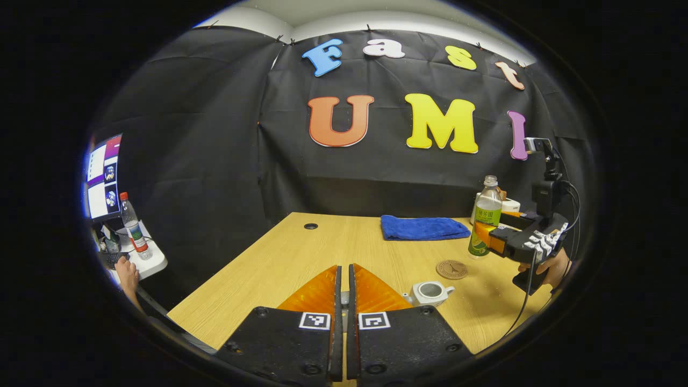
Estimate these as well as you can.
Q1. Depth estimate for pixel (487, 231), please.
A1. 233 mm.

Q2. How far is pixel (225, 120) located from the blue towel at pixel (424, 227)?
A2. 982 mm.

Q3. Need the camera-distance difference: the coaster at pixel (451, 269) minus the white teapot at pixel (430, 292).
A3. 108 mm.

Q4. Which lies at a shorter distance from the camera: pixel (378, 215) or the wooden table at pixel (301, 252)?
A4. The wooden table at pixel (301, 252).

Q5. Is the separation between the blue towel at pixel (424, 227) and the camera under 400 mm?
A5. No.

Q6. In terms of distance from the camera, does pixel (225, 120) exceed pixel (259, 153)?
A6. No.

